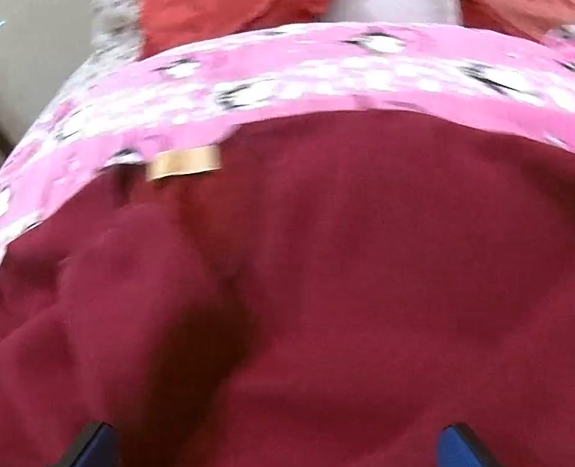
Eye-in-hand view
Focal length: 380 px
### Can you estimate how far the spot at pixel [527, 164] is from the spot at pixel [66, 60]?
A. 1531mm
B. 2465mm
A

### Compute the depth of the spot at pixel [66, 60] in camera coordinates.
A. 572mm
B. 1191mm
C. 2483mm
B

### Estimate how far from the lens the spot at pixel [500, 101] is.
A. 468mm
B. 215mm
B

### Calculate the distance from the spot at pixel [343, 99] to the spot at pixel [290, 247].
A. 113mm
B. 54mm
A

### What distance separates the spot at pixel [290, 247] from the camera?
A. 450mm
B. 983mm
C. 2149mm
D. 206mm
D

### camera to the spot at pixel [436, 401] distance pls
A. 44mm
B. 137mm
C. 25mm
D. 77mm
B

